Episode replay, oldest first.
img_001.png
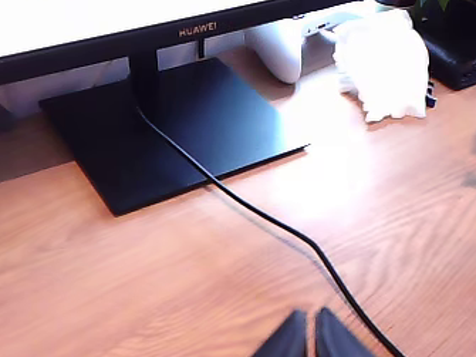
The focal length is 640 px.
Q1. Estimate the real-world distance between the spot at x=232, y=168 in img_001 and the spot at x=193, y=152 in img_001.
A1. approximately 4.0cm

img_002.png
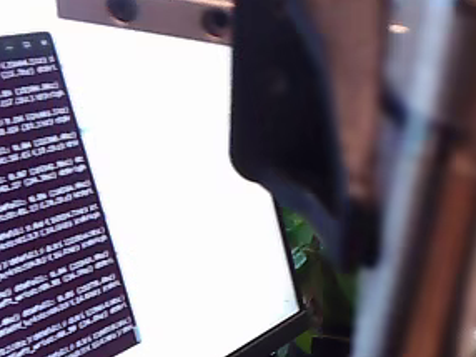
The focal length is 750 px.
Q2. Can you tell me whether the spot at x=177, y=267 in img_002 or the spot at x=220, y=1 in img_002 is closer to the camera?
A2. the spot at x=220, y=1 in img_002

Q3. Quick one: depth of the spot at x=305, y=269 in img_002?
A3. approximately 72.0cm

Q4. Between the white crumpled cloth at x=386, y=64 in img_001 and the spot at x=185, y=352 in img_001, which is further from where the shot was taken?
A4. the white crumpled cloth at x=386, y=64 in img_001

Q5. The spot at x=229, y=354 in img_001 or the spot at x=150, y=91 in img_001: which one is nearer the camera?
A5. the spot at x=229, y=354 in img_001

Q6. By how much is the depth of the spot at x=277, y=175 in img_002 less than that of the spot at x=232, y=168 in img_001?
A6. 38.5cm

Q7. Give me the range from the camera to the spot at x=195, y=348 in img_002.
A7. approximately 54.5cm

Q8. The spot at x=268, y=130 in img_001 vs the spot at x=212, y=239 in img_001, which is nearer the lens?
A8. the spot at x=212, y=239 in img_001

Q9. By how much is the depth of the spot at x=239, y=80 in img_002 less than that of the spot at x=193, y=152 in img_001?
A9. 40.1cm

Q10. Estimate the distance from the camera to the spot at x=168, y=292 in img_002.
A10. approximately 53.0cm

